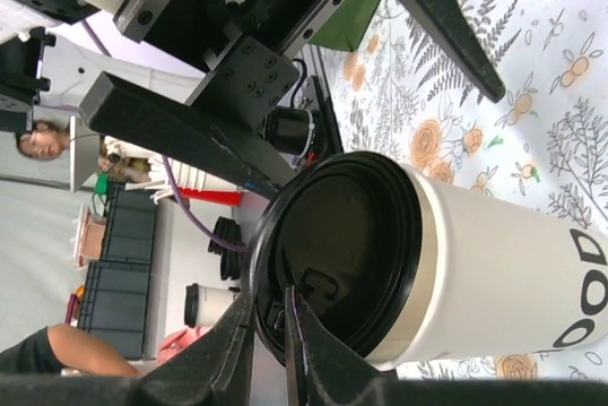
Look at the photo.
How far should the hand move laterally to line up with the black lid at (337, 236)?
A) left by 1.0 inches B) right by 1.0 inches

B) right by 1.0 inches

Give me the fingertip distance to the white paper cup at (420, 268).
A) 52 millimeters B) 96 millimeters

A) 52 millimeters

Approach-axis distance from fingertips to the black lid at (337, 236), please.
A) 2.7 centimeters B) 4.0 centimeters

A) 2.7 centimeters

